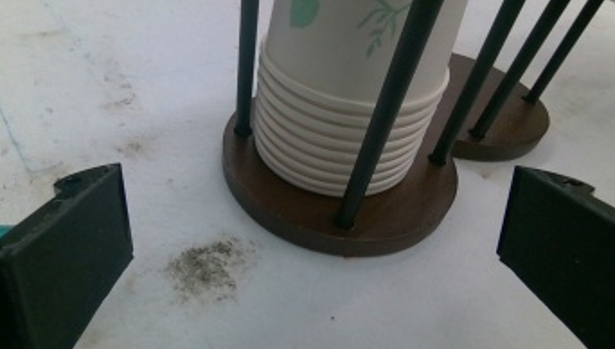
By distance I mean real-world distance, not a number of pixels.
From the spot at pixel x=44, y=265 to the spot at pixel x=240, y=299 it is 8.0 centimetres.
From the spot at pixel x=445, y=340 to the spot at pixel x=187, y=193 it is 11.1 centimetres.
From the spot at pixel x=416, y=58 to the spot at pixel x=135, y=56 it is 19.7 centimetres.
Looking through the camera, the spot at pixel x=187, y=193 is about 16.3 centimetres away.
Looking through the camera, the spot at pixel x=240, y=299 is about 13.1 centimetres away.
Weighing the spot at pixel x=44, y=265 against the spot at pixel x=146, y=81 for camera distance, the nearer is the spot at pixel x=44, y=265.
The estimated depth of the spot at pixel x=445, y=340 from the camera is 13.2 centimetres.
